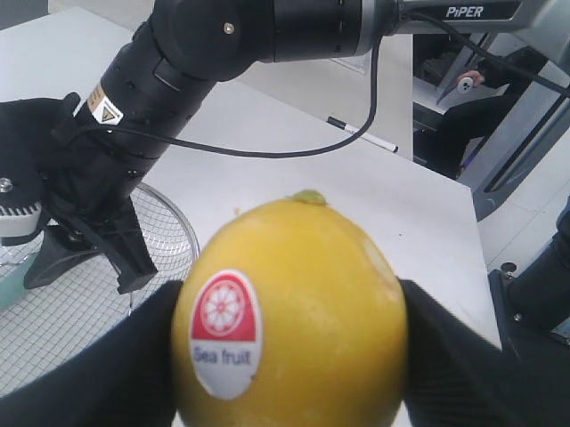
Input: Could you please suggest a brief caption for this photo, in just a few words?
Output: Yellow fruit held near a robot arm
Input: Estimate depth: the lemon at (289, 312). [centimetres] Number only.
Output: 8.4
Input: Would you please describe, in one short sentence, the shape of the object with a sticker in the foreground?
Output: It is rounded, almost like a ball.
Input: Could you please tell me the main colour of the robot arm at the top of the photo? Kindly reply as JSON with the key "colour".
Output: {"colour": "black"}
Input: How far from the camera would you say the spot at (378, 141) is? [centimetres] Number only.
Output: 75.8
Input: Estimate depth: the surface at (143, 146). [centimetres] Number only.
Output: 27.2
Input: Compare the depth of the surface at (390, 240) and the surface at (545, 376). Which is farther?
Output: surface at (390, 240)
